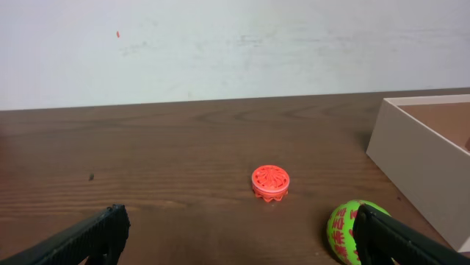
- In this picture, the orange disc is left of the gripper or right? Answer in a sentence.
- With the gripper as reference, the orange disc sits to the right.
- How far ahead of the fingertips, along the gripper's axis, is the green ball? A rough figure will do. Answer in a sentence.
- Only counting the approach direction, the green ball is forward of the fingertip plane by 10 cm.
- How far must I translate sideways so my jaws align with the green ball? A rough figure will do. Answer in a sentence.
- Relative to the jaws, the side-to-side position of the green ball is 10 cm right.
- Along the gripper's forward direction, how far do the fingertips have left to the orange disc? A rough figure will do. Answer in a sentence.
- The forward offset of the orange disc from the gripper's fingertips along the tool axis is 20 cm.
